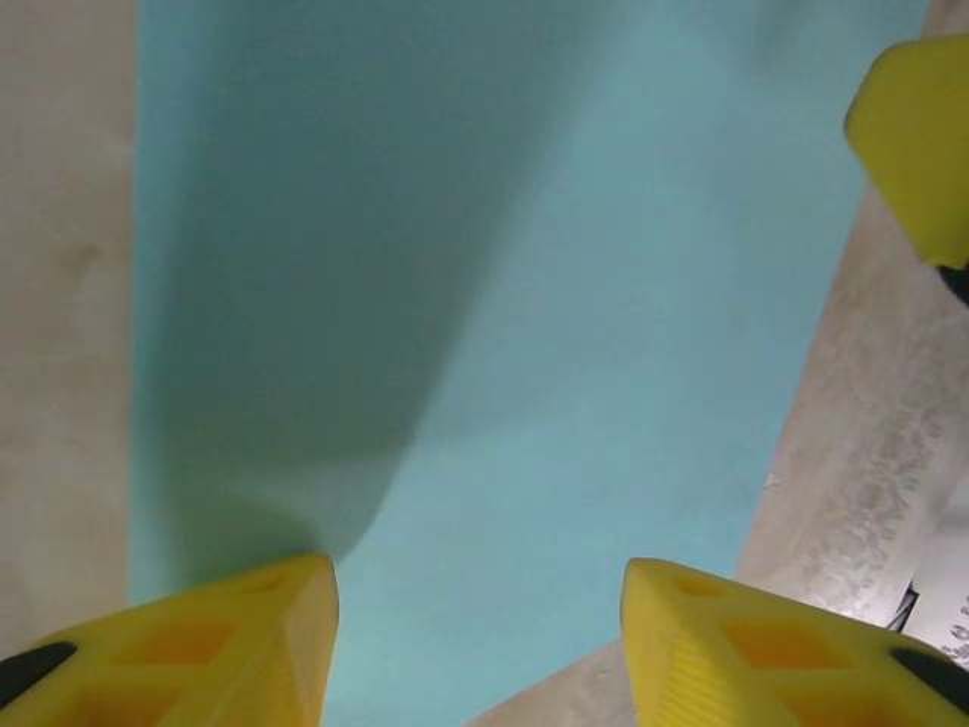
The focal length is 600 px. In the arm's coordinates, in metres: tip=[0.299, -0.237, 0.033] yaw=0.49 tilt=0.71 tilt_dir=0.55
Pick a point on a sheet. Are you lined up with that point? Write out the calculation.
Sheet: pixel (500, 303)
Where the gripper would land, going straight down: (410, 526)
Error right in the picture ≈ 0.019 m
Error up in the picture ≈ 0.038 m
Picture right, in the arm's axes = (cos(yaw), sin(yaw)) = (cos(0.49), sin(0.49)) = (0.882, 0.471)
Picture up, in the arm's axes = (-sin(yaw), cos(yaw)) = (-0.471, 0.882)
Move = error right · picture right + error up · picture up = 0.019 · (0.882, 0.471) + 0.038 · (-0.471, 0.882) = (-0.001, 0.042) m
New position = tip + move = (0.299, -0.237) + (-0.001, 0.042) = (0.298, -0.195) m
Length of the move = √((-0.001)² + 0.042²) = 0.042 m
Lined up (within 0.02 m)? 0.042 ≥ 0.02, so no
